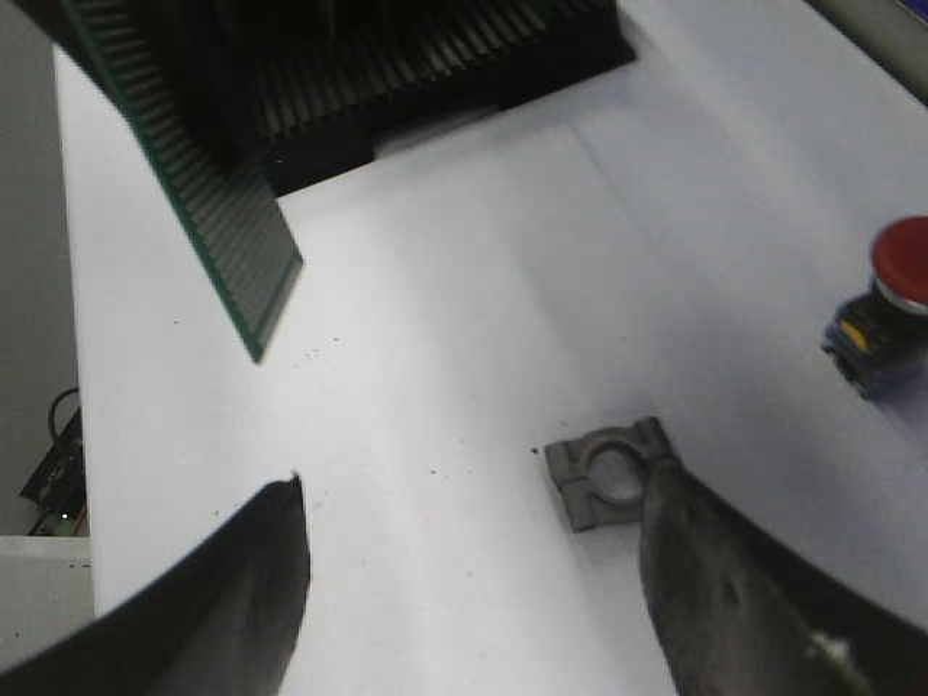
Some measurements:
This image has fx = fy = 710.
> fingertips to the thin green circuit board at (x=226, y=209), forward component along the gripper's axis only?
Approx. 0.061 meters.
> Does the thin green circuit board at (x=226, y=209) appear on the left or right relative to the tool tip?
Looks like left.
